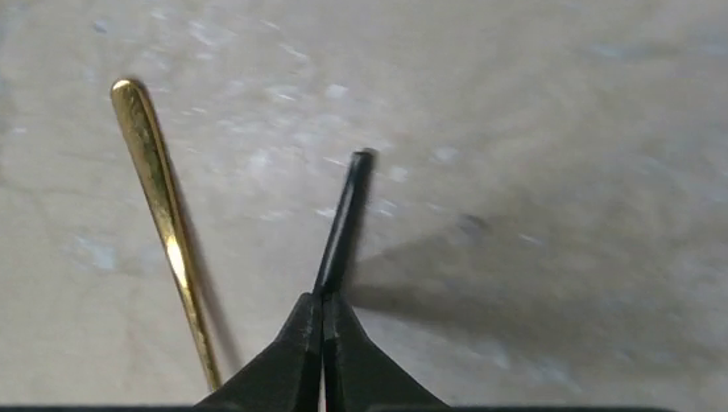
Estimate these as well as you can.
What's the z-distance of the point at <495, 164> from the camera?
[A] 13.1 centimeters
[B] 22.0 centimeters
[A] 13.1 centimeters

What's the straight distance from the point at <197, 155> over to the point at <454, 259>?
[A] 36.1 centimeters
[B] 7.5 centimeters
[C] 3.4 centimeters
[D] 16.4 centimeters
[B] 7.5 centimeters

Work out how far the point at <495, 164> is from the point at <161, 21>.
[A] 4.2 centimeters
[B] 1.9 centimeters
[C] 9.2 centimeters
[C] 9.2 centimeters

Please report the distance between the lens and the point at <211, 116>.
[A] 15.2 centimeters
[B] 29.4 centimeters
[A] 15.2 centimeters

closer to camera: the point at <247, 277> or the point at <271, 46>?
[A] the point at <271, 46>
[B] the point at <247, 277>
[A] the point at <271, 46>

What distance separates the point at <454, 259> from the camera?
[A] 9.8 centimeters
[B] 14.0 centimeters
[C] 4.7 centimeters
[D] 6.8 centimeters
[B] 14.0 centimeters

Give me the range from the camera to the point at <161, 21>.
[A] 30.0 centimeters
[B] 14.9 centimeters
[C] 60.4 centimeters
[B] 14.9 centimeters

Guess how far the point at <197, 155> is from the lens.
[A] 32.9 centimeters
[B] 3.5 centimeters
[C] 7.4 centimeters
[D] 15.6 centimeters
[D] 15.6 centimeters

